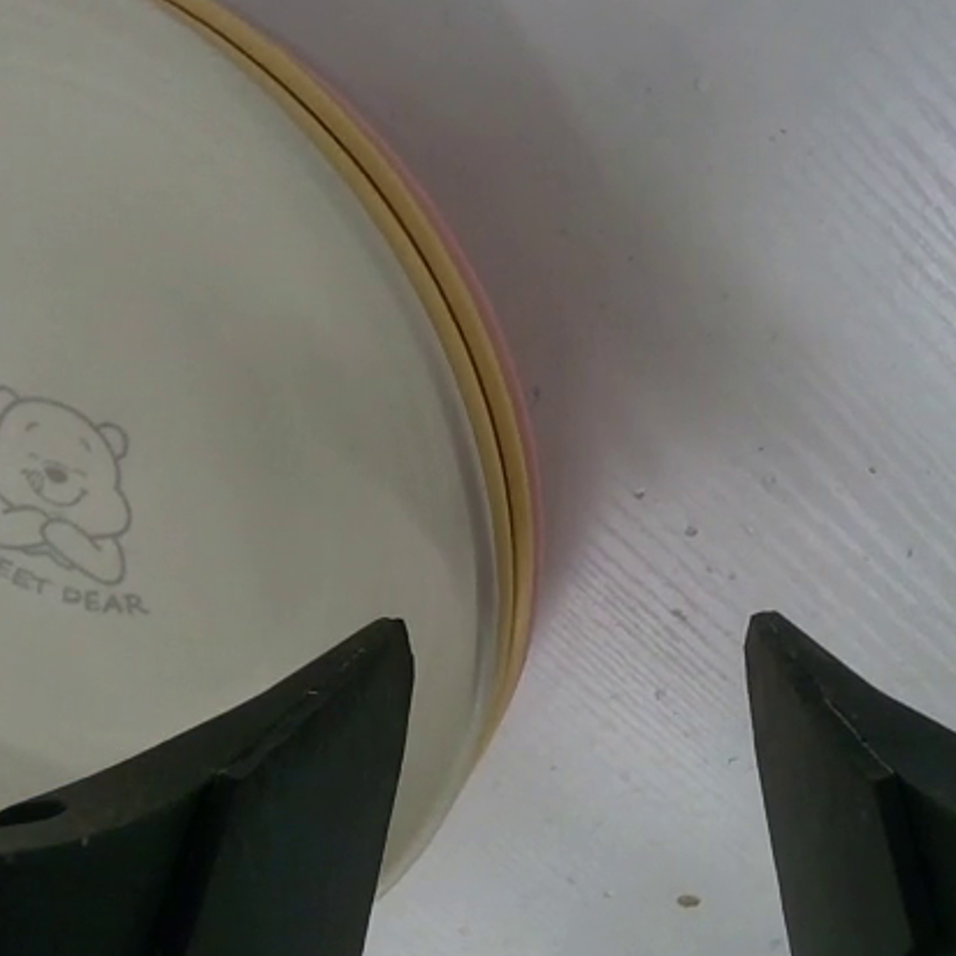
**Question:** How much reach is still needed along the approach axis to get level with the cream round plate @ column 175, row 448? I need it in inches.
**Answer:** Looks like 1.8 in.

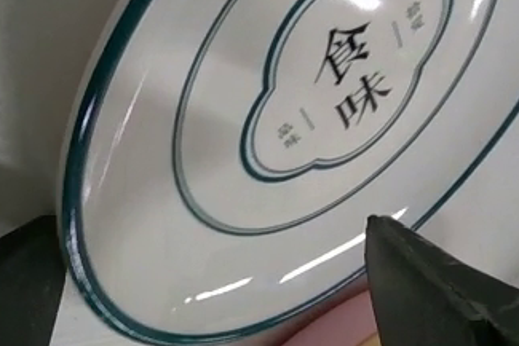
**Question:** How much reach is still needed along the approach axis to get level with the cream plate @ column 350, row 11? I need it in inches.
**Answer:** Looks like 1.8 in.

